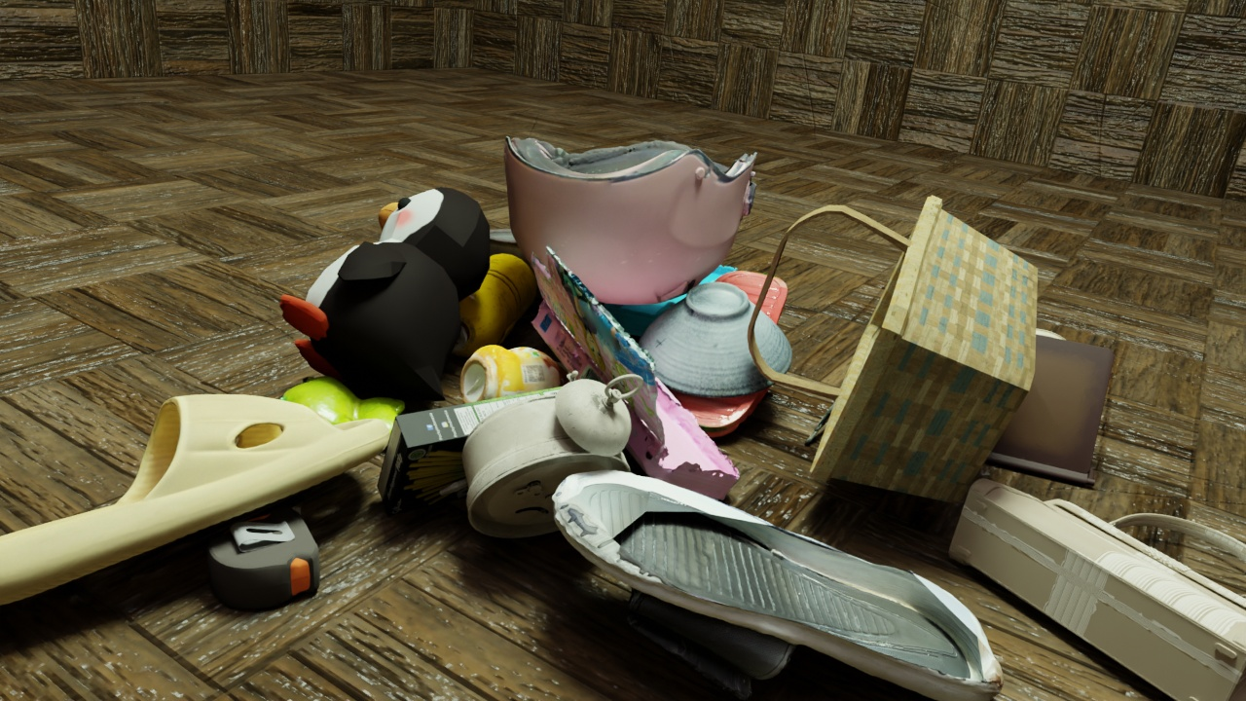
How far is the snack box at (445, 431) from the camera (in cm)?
61.5
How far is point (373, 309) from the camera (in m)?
0.68
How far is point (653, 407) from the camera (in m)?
0.66
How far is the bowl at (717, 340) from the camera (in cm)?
77.5
